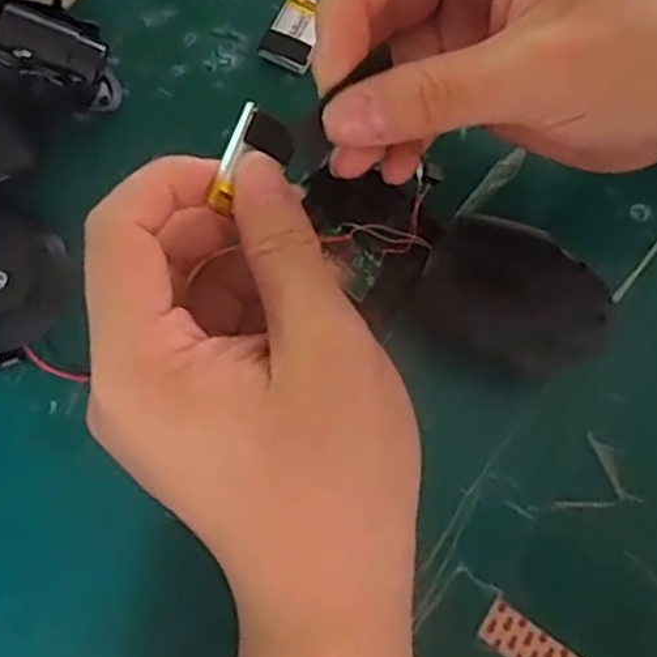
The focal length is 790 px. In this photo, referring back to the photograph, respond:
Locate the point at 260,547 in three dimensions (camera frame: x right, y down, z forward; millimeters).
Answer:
(-16, 51, 192)

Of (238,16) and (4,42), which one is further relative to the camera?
(238,16)

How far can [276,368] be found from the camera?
19.1 cm

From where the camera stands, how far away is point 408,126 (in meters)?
0.203

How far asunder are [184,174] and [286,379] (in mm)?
63

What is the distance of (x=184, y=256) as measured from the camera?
22.6cm

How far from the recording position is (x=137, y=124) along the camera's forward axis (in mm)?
288

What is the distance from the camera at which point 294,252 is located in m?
0.203

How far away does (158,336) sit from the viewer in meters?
0.188

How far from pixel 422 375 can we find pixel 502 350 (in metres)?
0.032

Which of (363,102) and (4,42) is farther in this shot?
(4,42)

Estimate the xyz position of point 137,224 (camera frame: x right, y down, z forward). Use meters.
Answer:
(-0.048, -0.026, 0.195)

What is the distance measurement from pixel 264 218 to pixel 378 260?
0.253ft

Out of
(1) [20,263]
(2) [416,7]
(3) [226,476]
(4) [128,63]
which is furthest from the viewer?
(4) [128,63]

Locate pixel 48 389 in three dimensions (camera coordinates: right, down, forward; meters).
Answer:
(-0.093, 0.020, 0.262)

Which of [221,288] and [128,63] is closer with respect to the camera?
[221,288]

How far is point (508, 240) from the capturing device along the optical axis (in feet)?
0.874

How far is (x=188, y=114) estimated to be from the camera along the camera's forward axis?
29.2 cm

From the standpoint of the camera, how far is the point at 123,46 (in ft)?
0.975

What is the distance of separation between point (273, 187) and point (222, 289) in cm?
4.3

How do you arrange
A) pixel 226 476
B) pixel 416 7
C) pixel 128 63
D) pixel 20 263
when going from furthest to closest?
pixel 128 63 → pixel 20 263 → pixel 416 7 → pixel 226 476

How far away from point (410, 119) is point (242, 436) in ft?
0.297

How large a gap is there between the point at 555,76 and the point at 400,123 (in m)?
0.040
